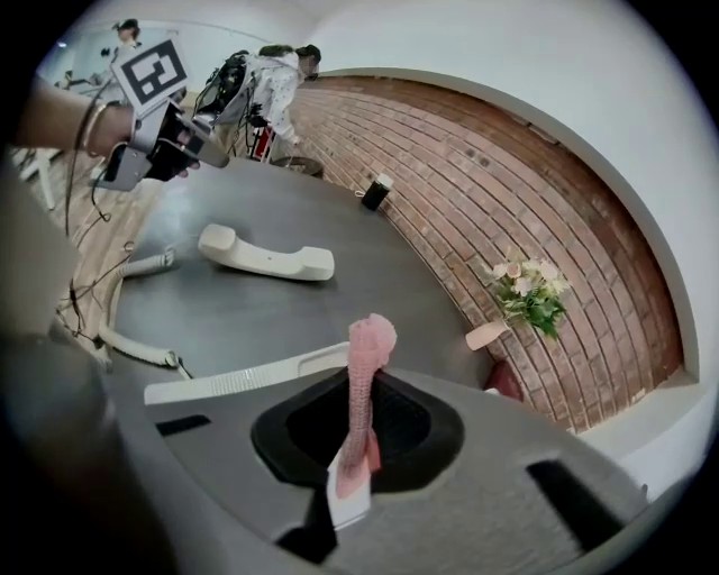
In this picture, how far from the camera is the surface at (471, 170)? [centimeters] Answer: 50.1 centimeters
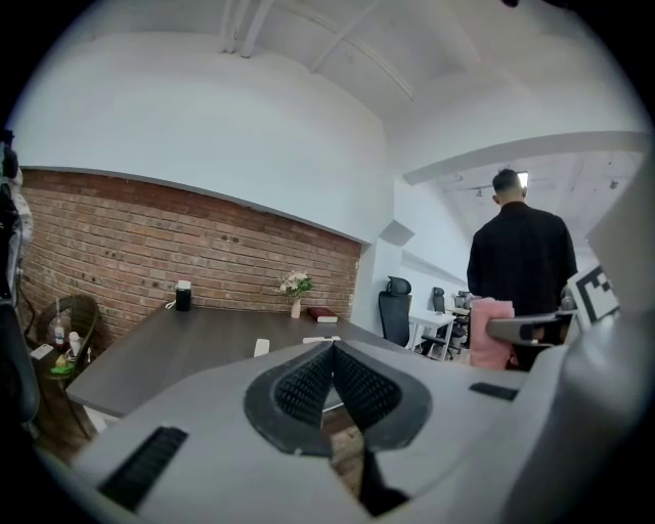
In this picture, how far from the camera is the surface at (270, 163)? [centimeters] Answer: 85.3 centimeters
